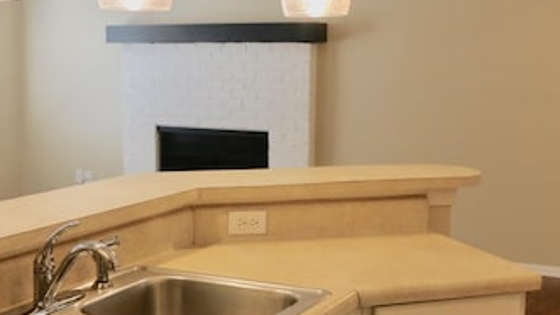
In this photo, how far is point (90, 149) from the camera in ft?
24.4

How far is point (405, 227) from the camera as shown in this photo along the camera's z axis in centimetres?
293

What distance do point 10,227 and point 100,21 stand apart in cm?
540

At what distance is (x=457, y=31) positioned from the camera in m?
5.88

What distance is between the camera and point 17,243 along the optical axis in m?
2.00

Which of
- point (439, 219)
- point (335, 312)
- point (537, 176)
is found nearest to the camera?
point (335, 312)

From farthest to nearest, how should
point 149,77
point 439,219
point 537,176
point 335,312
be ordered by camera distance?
point 149,77
point 537,176
point 439,219
point 335,312

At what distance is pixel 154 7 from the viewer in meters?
2.54

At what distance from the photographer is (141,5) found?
2.52 m

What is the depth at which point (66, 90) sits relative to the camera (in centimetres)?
748

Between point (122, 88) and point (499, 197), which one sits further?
point (122, 88)

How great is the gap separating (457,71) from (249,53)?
1.55m

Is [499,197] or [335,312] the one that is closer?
[335,312]

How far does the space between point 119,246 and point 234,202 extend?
483 millimetres

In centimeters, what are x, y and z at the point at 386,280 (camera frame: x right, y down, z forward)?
(28, 33, 230)

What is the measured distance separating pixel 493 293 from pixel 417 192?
0.63m

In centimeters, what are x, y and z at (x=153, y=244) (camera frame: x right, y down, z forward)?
(-37, 25, 253)

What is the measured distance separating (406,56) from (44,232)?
431cm

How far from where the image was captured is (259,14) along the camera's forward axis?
6481 millimetres

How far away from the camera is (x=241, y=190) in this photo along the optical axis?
2725mm

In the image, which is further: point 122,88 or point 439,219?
point 122,88

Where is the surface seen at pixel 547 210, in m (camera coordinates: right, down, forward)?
(1.77, 0.35, 5.74)
